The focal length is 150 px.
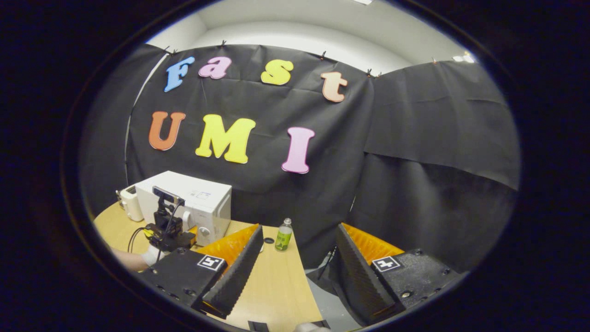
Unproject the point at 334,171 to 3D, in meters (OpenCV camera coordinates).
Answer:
(0.249, 0.013, 0.967)

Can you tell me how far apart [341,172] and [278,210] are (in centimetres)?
51.4

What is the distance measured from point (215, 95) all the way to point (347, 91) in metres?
0.891

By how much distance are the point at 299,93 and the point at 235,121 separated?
448 mm

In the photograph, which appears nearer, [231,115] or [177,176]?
[177,176]

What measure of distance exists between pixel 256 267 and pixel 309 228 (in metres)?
0.600

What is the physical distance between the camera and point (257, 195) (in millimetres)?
902

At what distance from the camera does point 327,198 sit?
0.976m

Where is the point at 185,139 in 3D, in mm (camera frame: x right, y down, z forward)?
(-716, -220, 733)

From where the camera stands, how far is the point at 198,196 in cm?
50.8

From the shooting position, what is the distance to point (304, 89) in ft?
2.723

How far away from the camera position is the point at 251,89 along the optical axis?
0.772 meters

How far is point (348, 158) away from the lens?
37.42 inches

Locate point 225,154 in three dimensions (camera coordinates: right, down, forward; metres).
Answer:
(-0.444, -0.108, 0.836)

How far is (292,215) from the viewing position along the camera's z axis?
0.968 m

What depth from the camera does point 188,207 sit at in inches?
16.19

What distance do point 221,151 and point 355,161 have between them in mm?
879

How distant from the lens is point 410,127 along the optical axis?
1.969ft

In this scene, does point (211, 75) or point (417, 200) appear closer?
point (417, 200)

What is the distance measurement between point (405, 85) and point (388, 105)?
218 millimetres

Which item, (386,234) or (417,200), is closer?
(417,200)
